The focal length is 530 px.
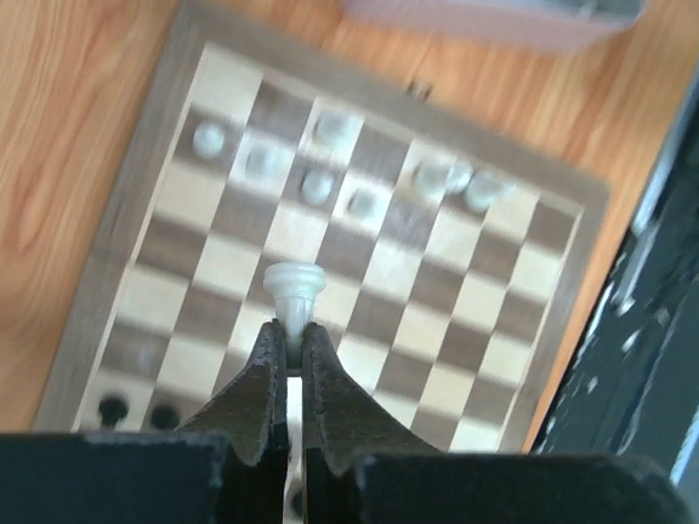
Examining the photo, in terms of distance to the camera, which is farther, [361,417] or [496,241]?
[496,241]

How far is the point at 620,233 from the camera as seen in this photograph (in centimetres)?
39.3

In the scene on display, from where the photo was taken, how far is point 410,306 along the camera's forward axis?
31.8 cm

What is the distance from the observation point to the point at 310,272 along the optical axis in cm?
14.2

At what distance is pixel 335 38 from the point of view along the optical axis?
31.8 centimetres

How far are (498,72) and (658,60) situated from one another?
0.421 ft

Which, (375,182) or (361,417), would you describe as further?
(375,182)

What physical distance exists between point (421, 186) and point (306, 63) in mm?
95

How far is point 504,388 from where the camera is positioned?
34.2 cm

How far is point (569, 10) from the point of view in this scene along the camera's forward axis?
36.3cm

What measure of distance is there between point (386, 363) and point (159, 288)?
5.45 inches

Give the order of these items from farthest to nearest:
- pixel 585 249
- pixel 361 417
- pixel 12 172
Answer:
pixel 585 249, pixel 12 172, pixel 361 417

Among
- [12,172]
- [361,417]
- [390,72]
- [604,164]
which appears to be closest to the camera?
[361,417]

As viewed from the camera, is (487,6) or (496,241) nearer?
(487,6)

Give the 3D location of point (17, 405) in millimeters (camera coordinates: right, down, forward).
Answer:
(-187, 81, 276)

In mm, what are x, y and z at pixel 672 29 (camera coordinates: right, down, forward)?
(227, -164, 394)

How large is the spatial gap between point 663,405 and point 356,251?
0.280 m

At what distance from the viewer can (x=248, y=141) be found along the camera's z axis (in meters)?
0.282

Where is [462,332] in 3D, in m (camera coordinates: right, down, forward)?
(0.069, 0.044, 0.330)

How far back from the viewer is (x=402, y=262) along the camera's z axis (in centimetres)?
31.4

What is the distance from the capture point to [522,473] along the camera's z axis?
0.034 m

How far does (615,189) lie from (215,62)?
0.288 meters

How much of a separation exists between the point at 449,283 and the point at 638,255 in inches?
6.62
